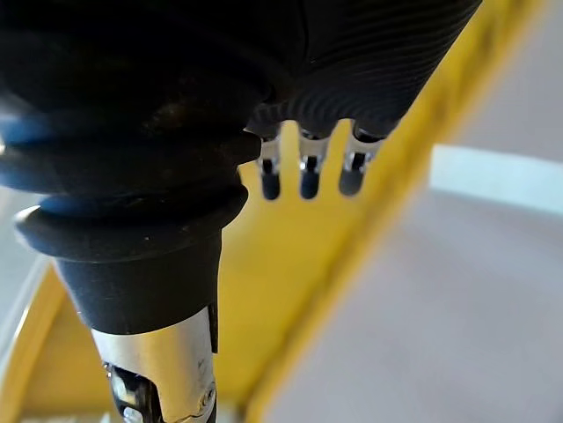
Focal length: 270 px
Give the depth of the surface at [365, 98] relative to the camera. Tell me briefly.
Around 7.9 cm.
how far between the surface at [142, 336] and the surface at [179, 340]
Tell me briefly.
They're about 1.0 cm apart.
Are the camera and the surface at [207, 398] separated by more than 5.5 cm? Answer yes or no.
Yes
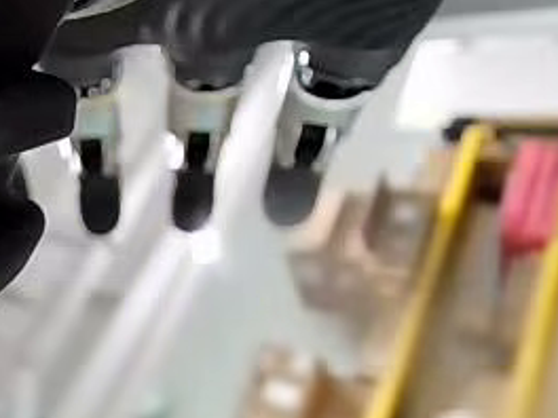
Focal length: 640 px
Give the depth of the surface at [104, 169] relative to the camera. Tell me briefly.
Around 16.1 cm.
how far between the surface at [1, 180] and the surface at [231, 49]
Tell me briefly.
They're about 4.2 cm apart.
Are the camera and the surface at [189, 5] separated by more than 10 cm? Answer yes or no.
No
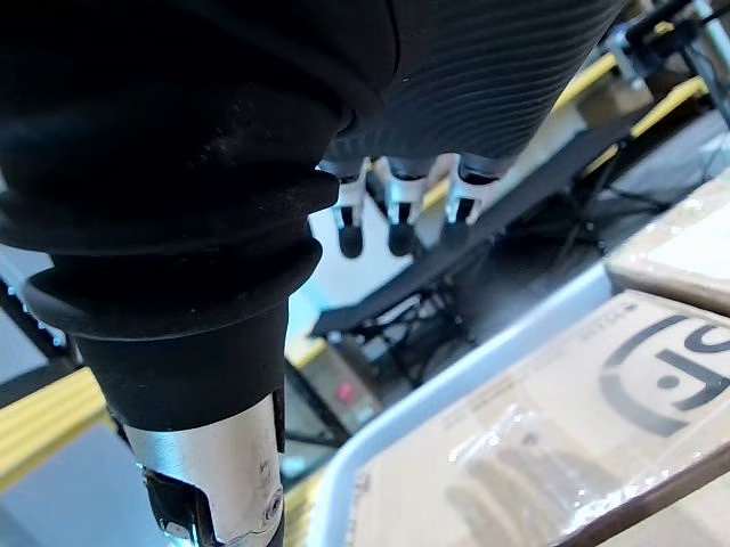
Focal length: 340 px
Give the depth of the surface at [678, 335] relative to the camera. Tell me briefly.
Around 17.9 cm.
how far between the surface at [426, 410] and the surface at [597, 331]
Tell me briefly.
They're about 14.1 cm apart.
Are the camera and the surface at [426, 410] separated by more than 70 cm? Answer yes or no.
No
